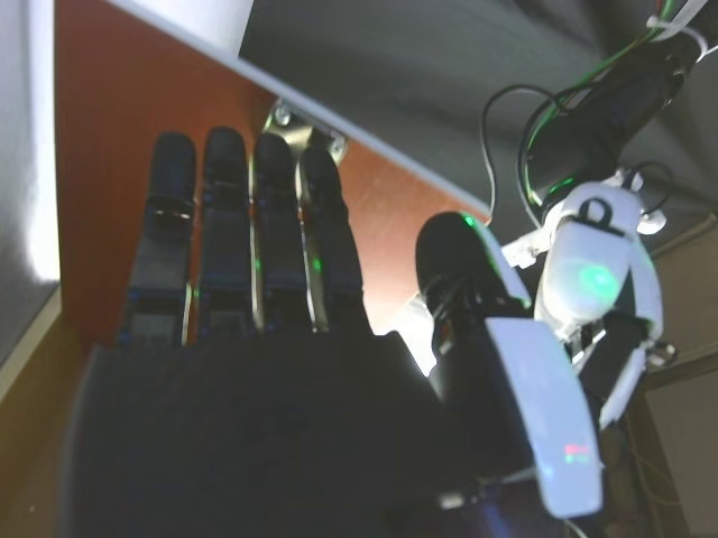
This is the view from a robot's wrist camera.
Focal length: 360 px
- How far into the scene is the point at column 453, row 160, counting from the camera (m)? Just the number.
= 0.682
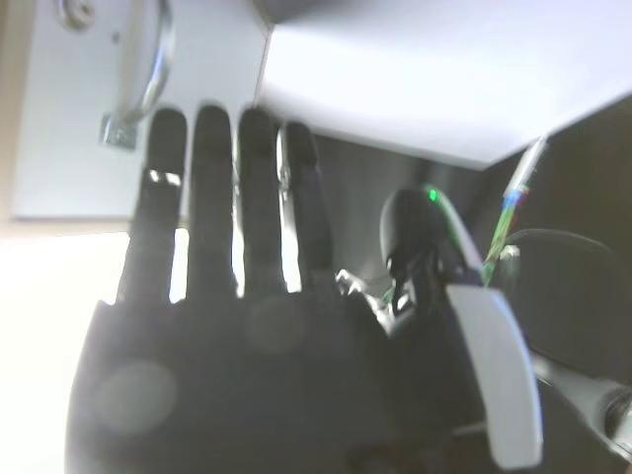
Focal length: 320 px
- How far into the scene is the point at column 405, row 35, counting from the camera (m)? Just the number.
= 0.338
